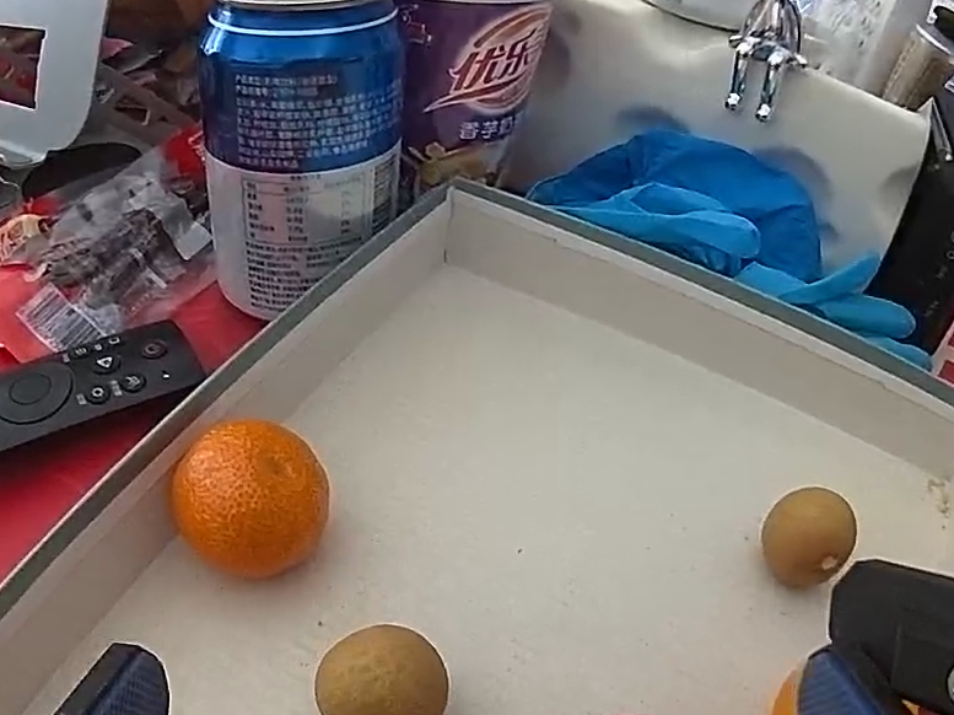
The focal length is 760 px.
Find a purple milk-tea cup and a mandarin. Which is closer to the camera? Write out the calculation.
Purple milk-tea cup: pixel (470, 28), depth ≈ 21.5 cm
Mandarin: pixel (249, 495), depth ≈ 15.7 cm
Depths: 15.7 < 21.5
Answer: mandarin
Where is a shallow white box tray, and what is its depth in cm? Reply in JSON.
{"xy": [624, 397], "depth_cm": 23.5}
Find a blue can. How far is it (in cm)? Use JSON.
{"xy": [305, 139], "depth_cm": 19.6}
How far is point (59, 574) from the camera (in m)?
0.15
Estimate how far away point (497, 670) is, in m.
0.17
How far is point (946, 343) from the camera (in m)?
0.29
